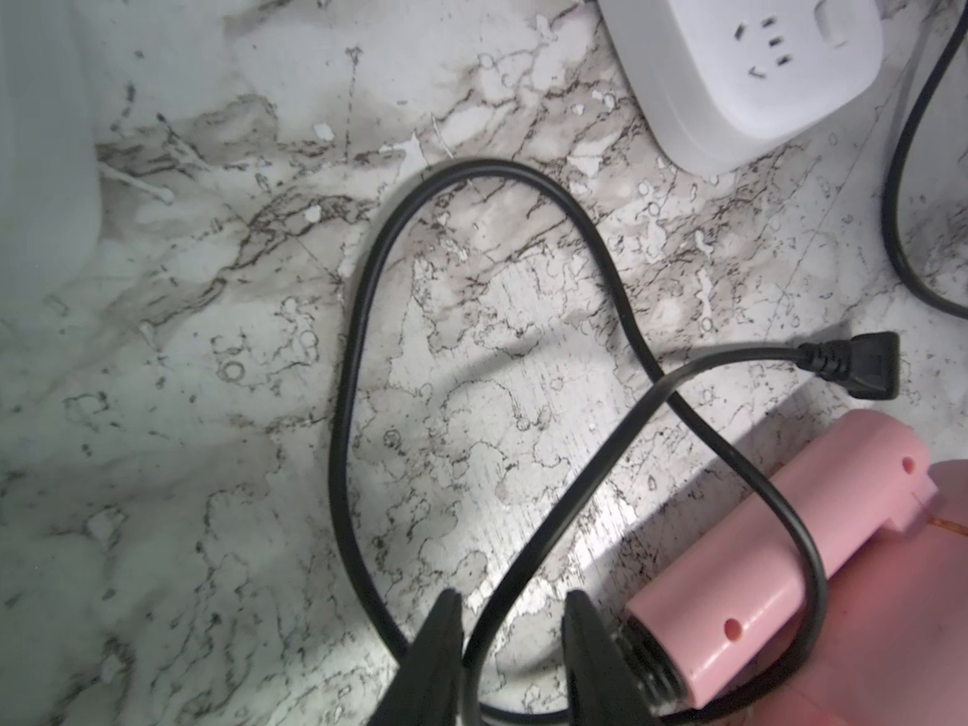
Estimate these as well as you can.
Input: If the image were cropped to keep only x < width / 2, would the white power strip be cut out?
Output: yes
Input: In the camera view, which side of the black plug, left or right, faces away from the gripper?
Output: right
Input: If each object's y is its pixel distance from the top edge of the image, which is farther from zero, the black plug or the white power strip?
Output: the black plug
Input: Could the gripper sweep through the whole right half of the photo and hit the black plug?
Output: yes
